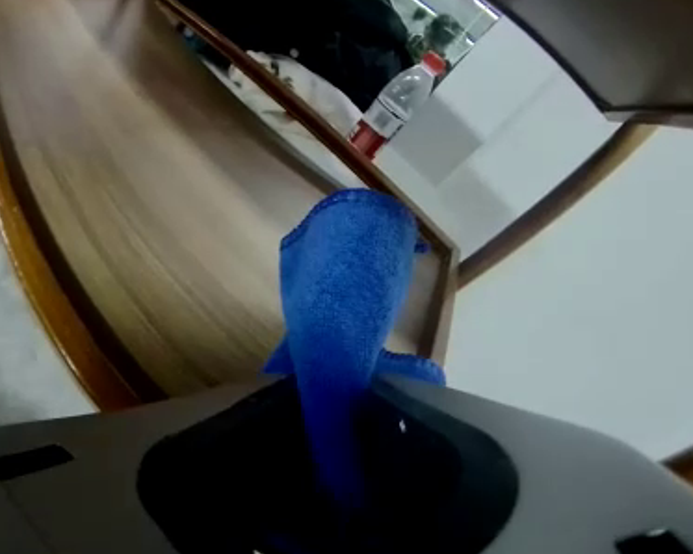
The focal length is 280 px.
Depth of the point at column 480, row 233 from the viewer?
Answer: Around 371 mm.
Depth of the point at column 430, row 233 from the viewer?
Answer: Around 288 mm.
Depth of the point at column 337, row 227 from the viewer?
Answer: Around 100 mm.
Depth of the point at column 361, row 309 from the viewer?
Answer: Around 95 mm.
